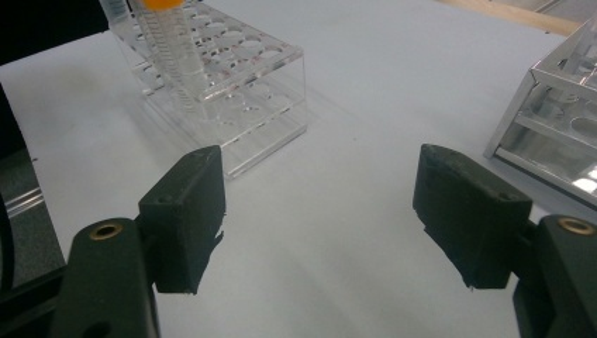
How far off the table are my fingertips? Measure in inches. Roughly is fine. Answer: ~3 inches
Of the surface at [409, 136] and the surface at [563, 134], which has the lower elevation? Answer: the surface at [409, 136]
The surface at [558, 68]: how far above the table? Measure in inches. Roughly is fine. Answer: ~3 inches
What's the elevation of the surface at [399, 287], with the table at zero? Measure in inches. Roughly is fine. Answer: ~0 inches
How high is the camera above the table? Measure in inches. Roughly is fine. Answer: ~7 inches
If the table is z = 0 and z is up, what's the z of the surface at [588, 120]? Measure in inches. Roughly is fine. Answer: ~2 inches
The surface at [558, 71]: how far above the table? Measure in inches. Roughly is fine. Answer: ~3 inches
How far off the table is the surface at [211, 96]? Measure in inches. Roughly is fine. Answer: ~3 inches
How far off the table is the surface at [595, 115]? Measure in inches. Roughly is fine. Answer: ~2 inches
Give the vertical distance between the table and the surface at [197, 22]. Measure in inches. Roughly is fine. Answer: ~3 inches
